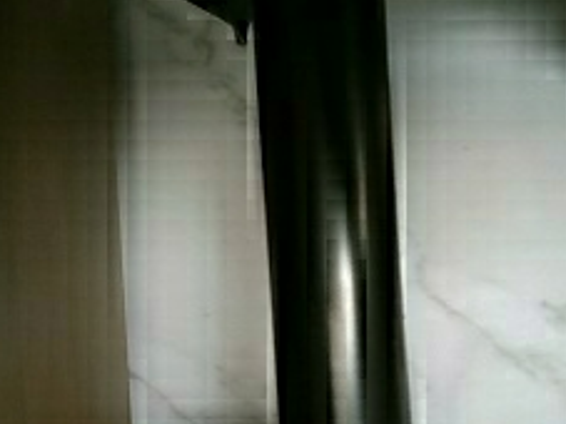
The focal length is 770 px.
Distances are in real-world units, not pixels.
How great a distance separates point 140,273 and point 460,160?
0.292ft

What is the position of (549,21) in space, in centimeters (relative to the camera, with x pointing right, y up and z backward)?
(6.9, 4.9, -19.7)

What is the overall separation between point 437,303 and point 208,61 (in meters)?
0.088

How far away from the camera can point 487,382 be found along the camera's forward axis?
0.202 m

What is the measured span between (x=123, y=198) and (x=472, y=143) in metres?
0.093

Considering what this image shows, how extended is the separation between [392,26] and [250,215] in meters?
0.062

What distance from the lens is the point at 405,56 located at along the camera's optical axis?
7.85 inches

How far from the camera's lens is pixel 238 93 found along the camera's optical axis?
0.203m

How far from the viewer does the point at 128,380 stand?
0.205m

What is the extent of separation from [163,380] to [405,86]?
0.329 feet

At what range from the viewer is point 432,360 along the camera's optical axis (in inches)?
7.96

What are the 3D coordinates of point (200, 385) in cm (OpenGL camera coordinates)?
(-2.2, -4.6, -20.5)

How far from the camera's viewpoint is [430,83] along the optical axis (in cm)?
19.9

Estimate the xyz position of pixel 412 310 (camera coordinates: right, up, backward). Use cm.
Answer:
(3.4, -2.6, -20.2)

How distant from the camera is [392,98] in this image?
200 millimetres

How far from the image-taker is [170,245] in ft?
0.671

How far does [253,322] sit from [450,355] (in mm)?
52

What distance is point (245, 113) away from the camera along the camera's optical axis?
20.4 centimetres
